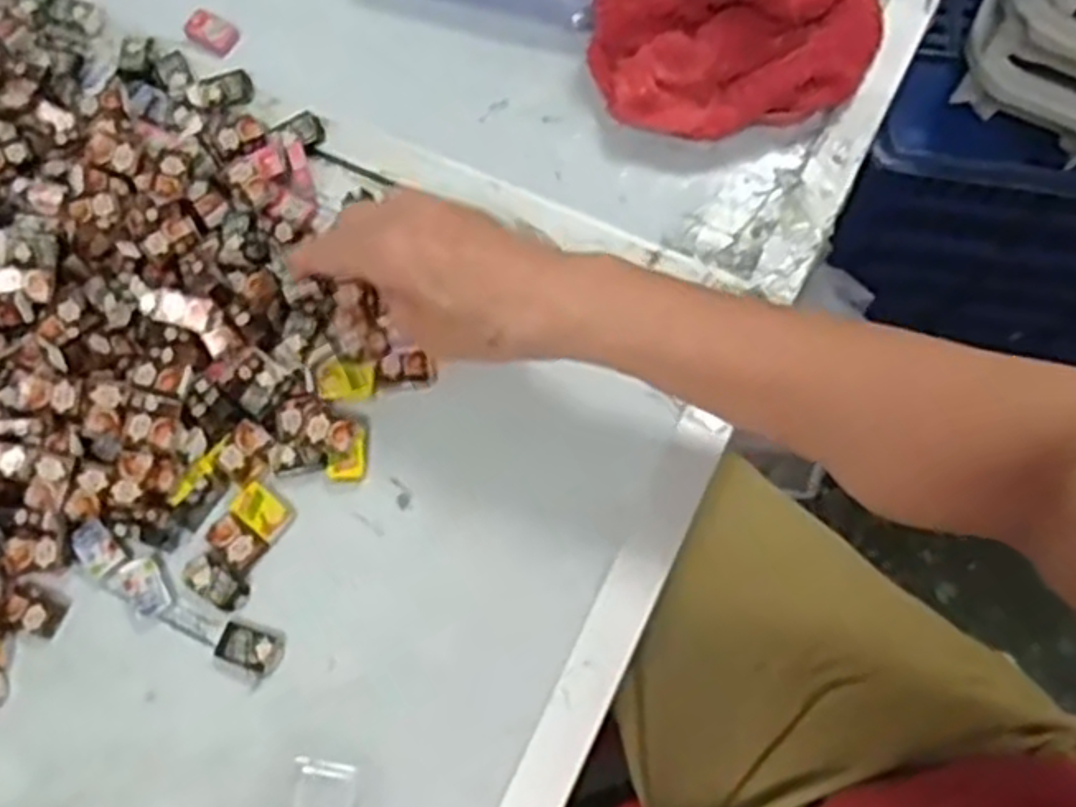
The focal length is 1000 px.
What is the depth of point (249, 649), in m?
0.441
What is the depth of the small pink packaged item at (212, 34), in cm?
54.4
